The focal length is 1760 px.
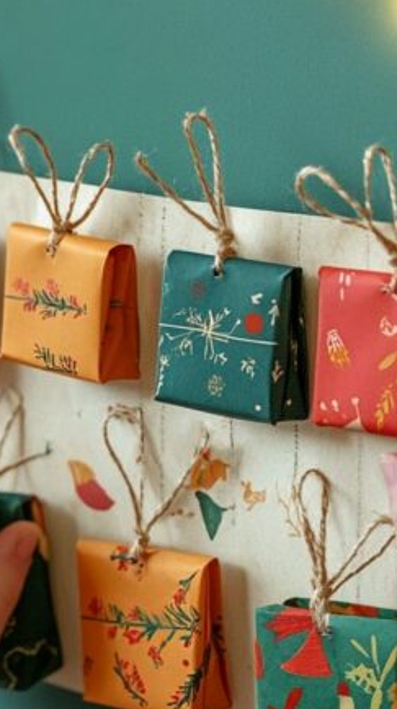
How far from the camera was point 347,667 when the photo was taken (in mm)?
684

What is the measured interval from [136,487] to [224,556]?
5 cm

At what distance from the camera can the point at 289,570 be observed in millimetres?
733

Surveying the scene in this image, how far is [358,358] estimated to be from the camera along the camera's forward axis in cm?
67

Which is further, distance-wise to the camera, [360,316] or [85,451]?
[85,451]

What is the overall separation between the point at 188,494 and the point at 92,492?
2.3 inches

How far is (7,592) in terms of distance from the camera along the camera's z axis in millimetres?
795

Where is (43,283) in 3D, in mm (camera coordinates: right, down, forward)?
(-67, -31, 763)

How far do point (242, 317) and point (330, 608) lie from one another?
12cm

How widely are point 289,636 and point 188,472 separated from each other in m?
0.10

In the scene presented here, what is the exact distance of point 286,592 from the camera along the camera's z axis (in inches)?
29.0

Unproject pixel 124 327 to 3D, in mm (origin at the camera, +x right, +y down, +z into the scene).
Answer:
(-32, -12, 757)

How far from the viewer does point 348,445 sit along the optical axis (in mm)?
707

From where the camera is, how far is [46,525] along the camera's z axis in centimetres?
83

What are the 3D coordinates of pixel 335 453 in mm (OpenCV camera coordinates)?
(55, 40, 712)

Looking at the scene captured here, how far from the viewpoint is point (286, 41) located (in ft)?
2.31

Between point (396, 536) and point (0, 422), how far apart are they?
239mm

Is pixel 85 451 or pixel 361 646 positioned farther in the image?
pixel 85 451

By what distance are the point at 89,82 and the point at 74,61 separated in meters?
0.01

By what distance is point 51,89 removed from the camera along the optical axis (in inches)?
31.4
